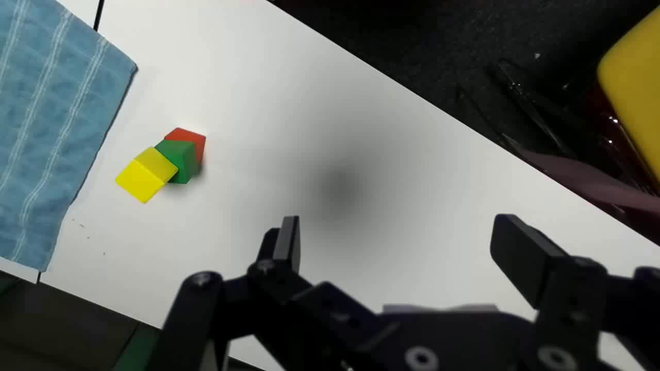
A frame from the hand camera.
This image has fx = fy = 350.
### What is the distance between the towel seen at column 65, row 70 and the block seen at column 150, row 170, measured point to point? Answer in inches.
10.1 inches

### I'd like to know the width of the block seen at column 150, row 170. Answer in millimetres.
65 millimetres

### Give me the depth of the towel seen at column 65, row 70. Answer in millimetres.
550 millimetres

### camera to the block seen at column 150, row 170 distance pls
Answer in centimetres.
45.9 centimetres

